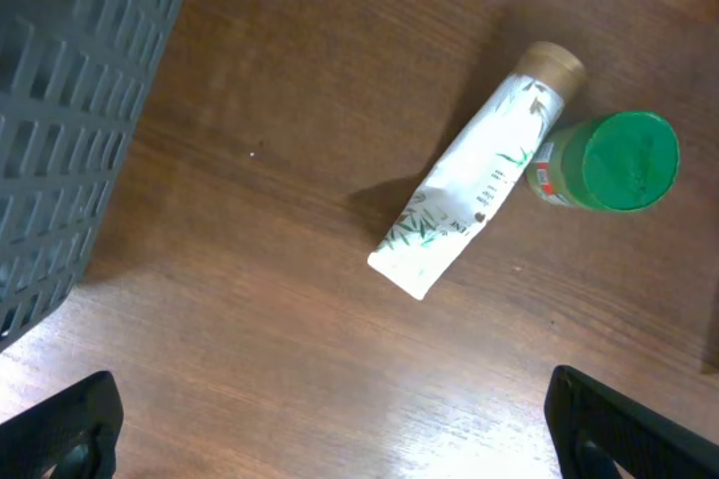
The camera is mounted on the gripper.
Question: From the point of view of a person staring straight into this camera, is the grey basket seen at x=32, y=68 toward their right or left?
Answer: right

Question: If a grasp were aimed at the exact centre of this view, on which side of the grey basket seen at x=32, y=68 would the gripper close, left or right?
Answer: right

